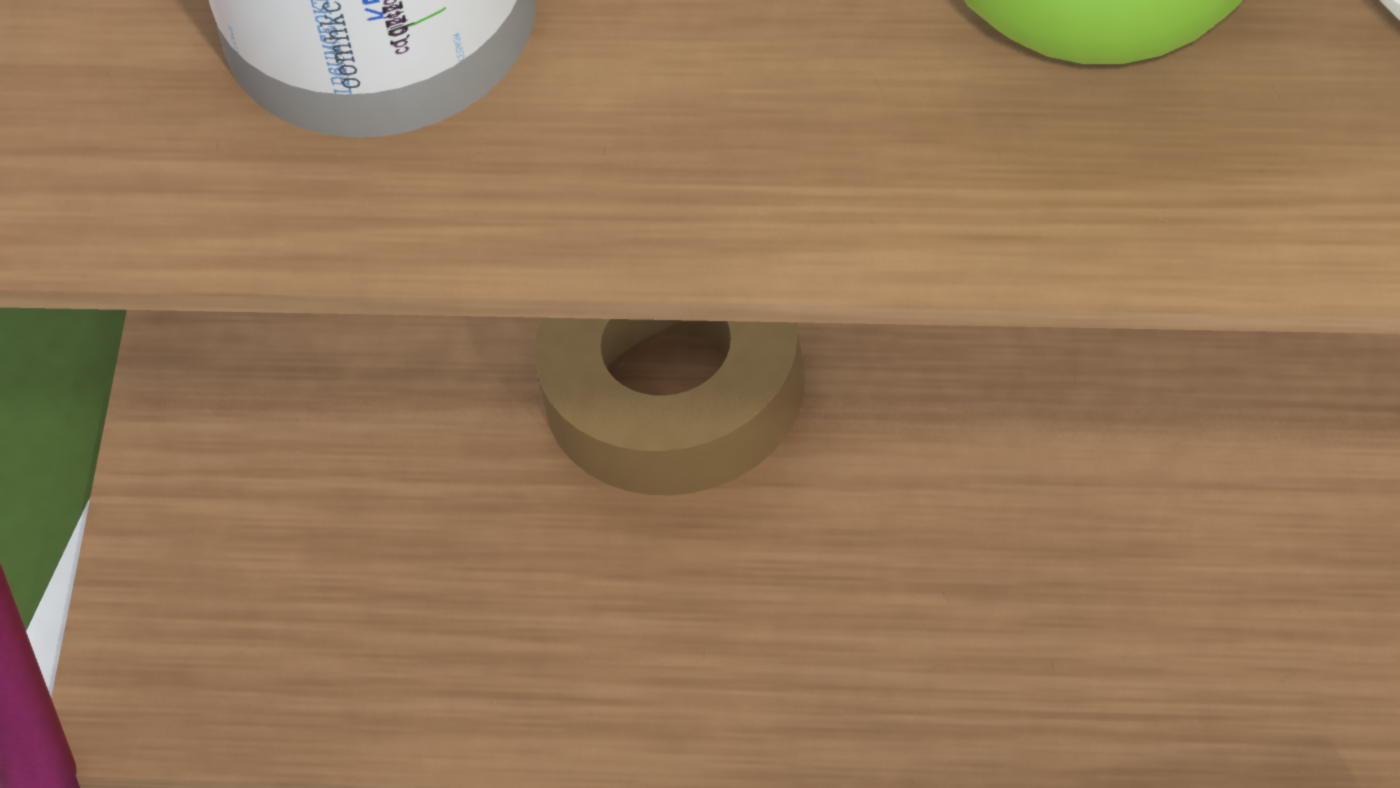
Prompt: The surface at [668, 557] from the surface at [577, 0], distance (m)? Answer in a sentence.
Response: I get 0.20 m.

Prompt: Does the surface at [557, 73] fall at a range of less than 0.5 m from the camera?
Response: No.

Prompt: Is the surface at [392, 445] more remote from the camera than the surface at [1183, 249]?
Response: Yes.

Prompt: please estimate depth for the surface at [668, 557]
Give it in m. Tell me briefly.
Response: Around 1.37 m.

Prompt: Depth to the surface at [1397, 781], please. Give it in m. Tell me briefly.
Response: Looks like 1.31 m.

